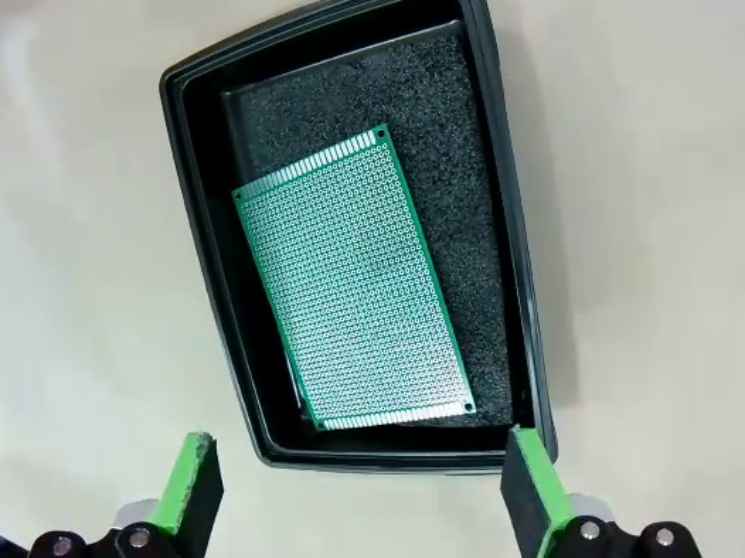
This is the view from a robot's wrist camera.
Looking at this picture, how long is the PCB? In centimetres, please. Use a full sentence.
=> The longest measurement of the PCB is around 12.2 cm.
how far away is the PCB seen at (351, 286) from the shallow black tray seen at (204, 247)
In centimetres, please. Use a full sentence.
=> The PCB lies at a distance from the shallow black tray of about 6.6 cm.
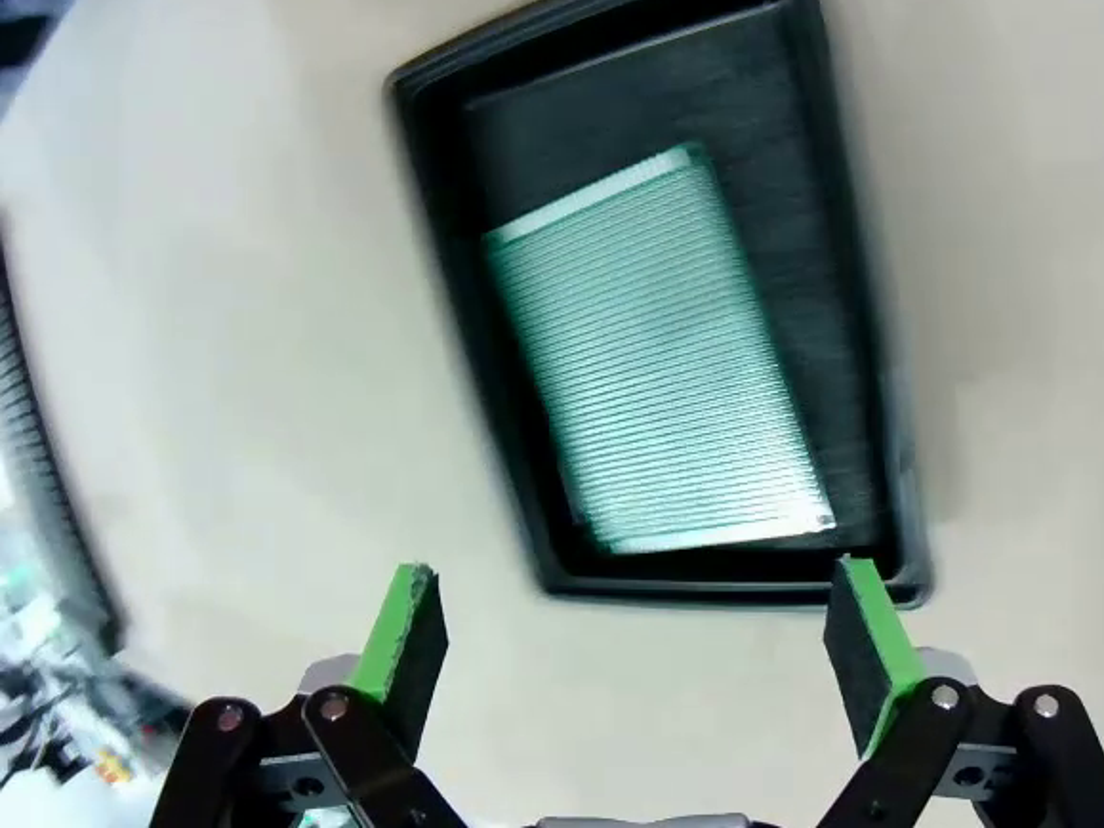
Looking at this picture, how long is the ribbed green PCB? In centimetres, please. Use a full sentence.
=> The longest measurement of the ribbed green PCB is around 12.1 cm.
how far away is the ribbed green PCB seen at (658, 353) from the tray seen at (466, 277)
In centimetres, please. Use a full sentence.
=> The ribbed green PCB lies at a distance from the tray of about 6.8 cm.
